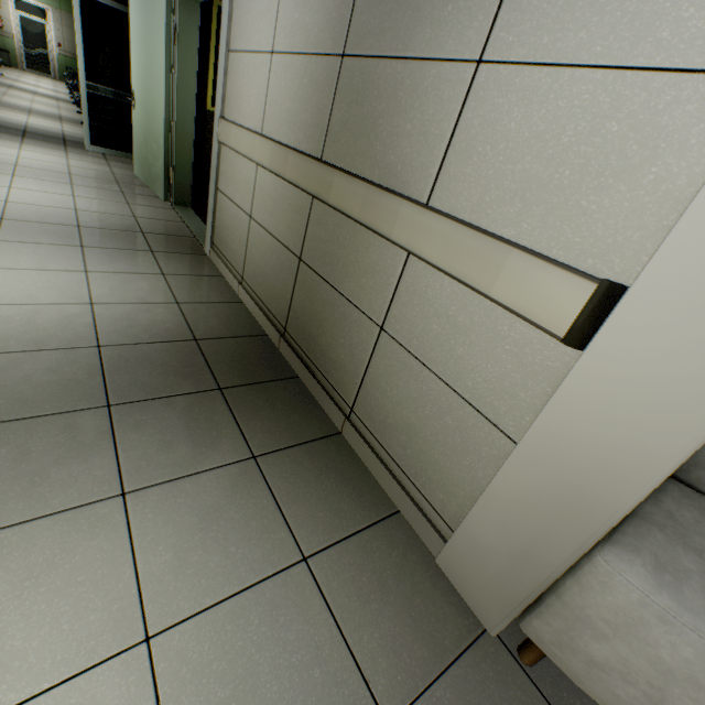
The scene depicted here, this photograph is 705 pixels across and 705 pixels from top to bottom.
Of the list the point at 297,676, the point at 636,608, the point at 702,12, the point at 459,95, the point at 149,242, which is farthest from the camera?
the point at 149,242

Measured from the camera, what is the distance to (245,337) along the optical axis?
7.90 ft

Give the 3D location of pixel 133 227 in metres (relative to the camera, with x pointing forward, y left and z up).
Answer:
(3.54, 2.19, 1.25)

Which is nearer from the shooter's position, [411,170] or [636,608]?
[636,608]

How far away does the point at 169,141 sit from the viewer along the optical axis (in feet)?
13.7

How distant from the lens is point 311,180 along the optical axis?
6.01ft

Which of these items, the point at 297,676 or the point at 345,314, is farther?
the point at 345,314

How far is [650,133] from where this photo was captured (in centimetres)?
80

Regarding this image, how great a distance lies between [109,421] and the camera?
1544mm

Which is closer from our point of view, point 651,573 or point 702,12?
point 702,12

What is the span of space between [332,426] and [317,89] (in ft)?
5.74

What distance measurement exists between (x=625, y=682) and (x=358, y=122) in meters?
2.13

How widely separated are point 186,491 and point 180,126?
14.3 feet

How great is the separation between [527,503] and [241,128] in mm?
2786

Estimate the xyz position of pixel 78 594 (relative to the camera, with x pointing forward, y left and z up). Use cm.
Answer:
(102, 79, -70)

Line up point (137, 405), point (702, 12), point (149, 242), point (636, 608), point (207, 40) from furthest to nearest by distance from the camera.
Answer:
point (207, 40) > point (149, 242) > point (137, 405) > point (636, 608) > point (702, 12)

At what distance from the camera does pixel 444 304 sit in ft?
4.27

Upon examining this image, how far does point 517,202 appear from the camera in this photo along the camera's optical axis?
1057 millimetres

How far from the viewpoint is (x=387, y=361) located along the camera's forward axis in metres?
1.58

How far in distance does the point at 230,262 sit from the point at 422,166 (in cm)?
216

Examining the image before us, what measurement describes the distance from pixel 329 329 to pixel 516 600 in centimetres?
138

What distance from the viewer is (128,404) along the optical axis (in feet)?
5.41

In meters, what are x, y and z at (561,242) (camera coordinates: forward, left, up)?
(0.97, -0.58, 0.30)
